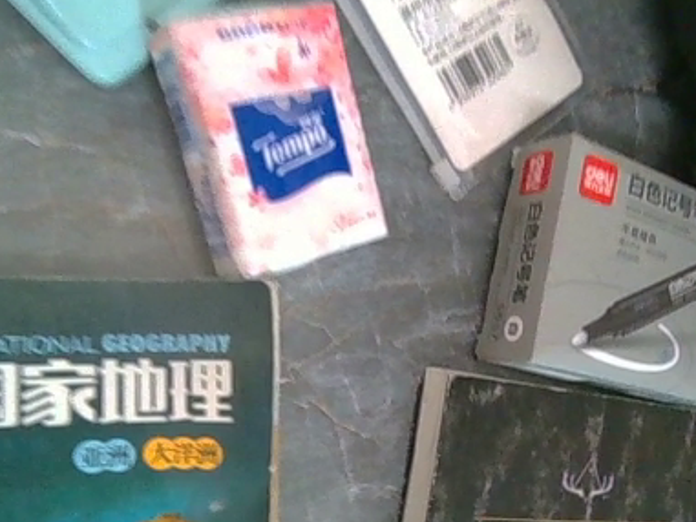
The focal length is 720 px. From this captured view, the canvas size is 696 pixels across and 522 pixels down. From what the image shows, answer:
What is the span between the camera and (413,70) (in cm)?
26.7

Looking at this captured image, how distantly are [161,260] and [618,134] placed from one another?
20.1 centimetres

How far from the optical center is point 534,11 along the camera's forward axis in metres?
0.289

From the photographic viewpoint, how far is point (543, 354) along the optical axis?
245 mm

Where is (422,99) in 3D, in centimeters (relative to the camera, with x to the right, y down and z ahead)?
(2.8, -5.9, 26.9)

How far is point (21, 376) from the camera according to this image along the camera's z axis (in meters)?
0.206

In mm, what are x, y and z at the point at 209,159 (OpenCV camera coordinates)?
(-40, -29, 215)

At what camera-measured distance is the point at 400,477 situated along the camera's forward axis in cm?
25.9

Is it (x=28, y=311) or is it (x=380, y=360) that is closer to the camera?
(x=28, y=311)

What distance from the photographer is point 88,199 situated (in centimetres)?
22.6

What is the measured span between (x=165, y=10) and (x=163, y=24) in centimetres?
1.7

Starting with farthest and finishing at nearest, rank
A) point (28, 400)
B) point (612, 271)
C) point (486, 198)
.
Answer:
point (486, 198)
point (612, 271)
point (28, 400)

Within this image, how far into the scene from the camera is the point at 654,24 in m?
0.322

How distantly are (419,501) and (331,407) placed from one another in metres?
0.047

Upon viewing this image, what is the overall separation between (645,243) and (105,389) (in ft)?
0.639

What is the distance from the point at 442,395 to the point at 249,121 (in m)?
0.114

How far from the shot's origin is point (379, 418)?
10.13 inches

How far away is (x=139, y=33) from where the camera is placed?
8.90 inches

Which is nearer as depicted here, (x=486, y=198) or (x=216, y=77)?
(x=216, y=77)

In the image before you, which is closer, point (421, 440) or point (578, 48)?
point (421, 440)

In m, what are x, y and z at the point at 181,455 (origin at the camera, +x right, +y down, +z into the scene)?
(-0.049, 0.058, 0.213)

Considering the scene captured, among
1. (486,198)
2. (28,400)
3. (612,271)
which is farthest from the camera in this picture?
(486,198)
